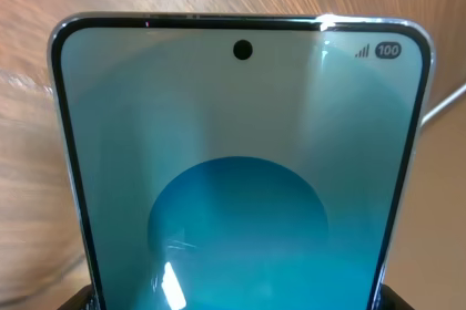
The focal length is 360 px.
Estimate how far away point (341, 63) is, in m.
0.063
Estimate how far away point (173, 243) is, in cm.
7.8
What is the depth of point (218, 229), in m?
0.076
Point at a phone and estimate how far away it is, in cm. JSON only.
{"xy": [240, 116], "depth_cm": 6.7}
